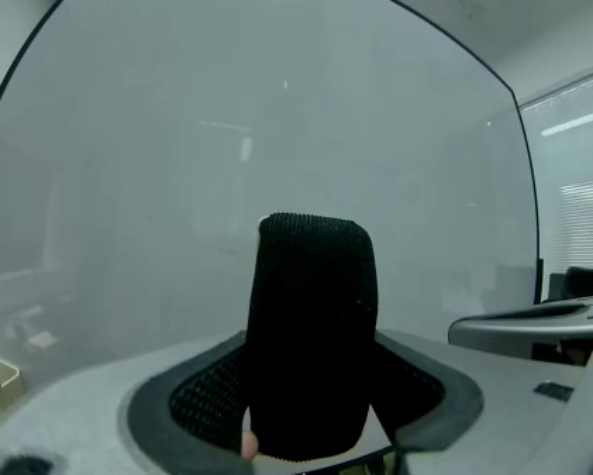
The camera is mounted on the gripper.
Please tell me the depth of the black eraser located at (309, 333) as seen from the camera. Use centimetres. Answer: 9.8 cm
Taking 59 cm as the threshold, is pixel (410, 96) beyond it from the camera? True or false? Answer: false
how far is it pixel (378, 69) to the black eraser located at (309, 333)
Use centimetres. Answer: 35.5 cm
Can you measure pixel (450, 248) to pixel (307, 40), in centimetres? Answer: 36.8 cm
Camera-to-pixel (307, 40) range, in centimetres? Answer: 23.1 cm
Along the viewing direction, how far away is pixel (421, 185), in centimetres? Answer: 26.1 cm
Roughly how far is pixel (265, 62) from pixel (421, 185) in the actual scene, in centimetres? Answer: 26.3 cm
